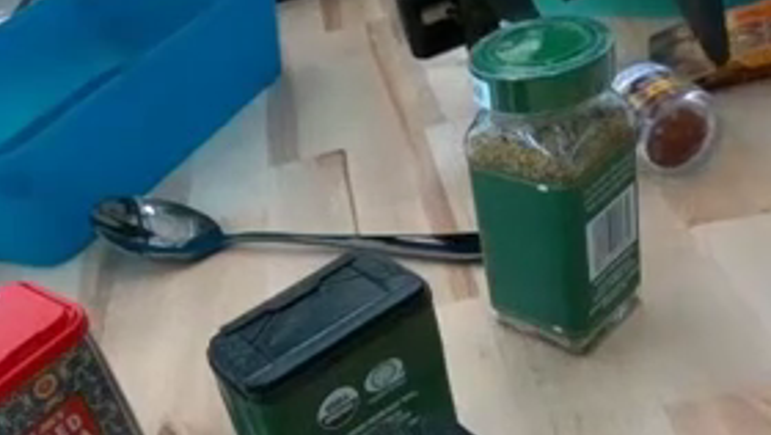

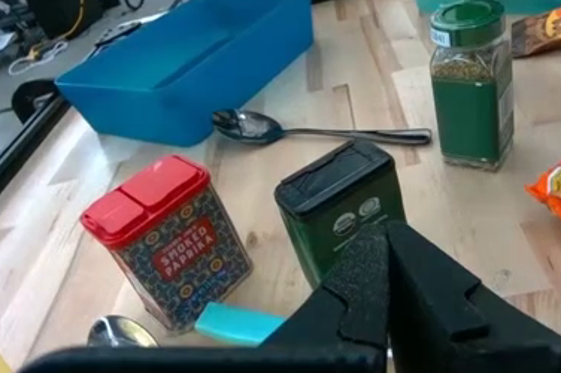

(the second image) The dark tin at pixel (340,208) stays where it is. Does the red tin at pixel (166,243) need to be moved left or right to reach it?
Right.
